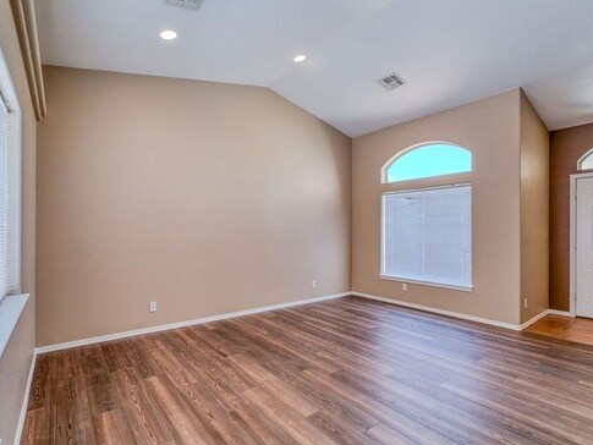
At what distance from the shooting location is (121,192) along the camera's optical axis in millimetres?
3810

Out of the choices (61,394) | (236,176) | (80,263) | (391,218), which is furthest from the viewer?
(391,218)

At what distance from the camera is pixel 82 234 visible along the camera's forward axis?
11.7ft

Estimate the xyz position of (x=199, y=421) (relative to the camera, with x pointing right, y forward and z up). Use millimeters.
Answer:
(-653, 2159, -1336)

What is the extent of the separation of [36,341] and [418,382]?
3.72 metres

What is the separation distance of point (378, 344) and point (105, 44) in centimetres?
420

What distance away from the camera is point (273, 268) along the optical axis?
5.11 metres

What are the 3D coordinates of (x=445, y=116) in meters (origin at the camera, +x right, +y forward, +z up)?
(2.14, 4.90, 1.52)

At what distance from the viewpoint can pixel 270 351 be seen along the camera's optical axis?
341 cm

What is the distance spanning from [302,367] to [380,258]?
3.15 m

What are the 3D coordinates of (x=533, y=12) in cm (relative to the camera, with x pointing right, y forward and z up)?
(215, 314, 190)

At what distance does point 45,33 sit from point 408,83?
4.01 m

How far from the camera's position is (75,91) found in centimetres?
355

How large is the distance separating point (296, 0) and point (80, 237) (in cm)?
326

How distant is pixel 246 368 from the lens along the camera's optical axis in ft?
9.81

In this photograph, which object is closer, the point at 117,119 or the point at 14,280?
the point at 14,280

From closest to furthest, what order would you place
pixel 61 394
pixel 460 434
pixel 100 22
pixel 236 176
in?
pixel 460 434 → pixel 61 394 → pixel 100 22 → pixel 236 176

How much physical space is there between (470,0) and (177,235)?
393cm

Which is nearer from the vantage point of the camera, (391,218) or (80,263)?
(80,263)

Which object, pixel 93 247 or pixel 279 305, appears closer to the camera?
pixel 93 247

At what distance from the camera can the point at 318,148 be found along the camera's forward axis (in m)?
5.77

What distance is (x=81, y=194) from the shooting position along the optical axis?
11.7 ft

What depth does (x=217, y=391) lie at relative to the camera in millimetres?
2554
